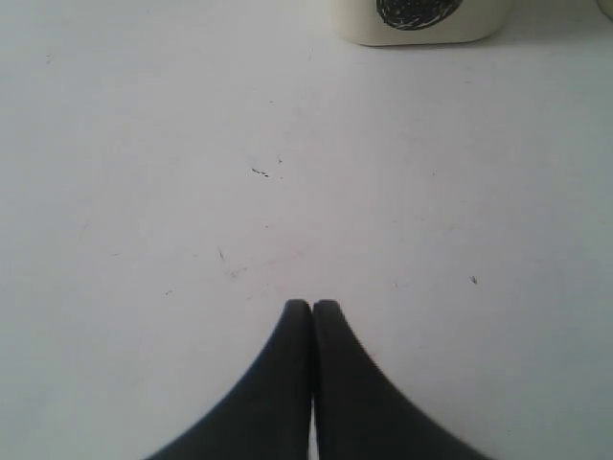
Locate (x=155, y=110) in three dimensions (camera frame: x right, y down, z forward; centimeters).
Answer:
(-11.7, -7.7, 37.0)

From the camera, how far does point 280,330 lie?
98 mm

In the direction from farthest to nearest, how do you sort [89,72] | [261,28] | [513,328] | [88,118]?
[261,28]
[89,72]
[88,118]
[513,328]

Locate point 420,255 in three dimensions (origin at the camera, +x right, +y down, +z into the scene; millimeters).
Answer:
(64, 26, 259)

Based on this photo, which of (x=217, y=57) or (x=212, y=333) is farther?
(x=217, y=57)

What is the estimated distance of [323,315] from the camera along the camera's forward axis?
105 mm

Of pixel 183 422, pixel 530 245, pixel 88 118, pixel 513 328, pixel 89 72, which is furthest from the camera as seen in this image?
pixel 89 72

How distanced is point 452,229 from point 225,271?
0.428 ft

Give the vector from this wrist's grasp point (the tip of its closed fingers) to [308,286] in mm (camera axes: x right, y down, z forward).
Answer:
(0, 9, 129)

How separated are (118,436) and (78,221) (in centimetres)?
13.9

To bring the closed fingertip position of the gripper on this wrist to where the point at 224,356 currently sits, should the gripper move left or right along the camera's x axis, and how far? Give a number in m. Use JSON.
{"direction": "left", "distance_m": 0.040}

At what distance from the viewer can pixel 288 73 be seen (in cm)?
39.6

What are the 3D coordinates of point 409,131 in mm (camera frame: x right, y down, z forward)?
(74, -54, 333)

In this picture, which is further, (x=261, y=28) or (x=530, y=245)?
(x=261, y=28)

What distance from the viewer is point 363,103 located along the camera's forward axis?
1.184ft

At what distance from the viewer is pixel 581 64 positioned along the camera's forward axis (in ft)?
1.240

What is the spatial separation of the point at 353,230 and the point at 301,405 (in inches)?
8.01

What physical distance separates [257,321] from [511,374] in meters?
0.120

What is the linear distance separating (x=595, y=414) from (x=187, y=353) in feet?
0.593

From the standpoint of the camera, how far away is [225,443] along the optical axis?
6.2 centimetres

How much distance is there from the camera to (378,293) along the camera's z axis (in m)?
0.243

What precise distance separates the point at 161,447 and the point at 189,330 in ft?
0.175

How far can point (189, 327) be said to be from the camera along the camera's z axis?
0.777ft

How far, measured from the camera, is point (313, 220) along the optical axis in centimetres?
28.0

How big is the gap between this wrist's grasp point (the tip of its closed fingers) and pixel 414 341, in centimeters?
12.0

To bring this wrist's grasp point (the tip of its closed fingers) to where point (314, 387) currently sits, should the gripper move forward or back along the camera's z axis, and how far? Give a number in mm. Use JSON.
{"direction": "back", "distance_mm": 26}

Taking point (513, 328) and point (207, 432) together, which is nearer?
point (207, 432)
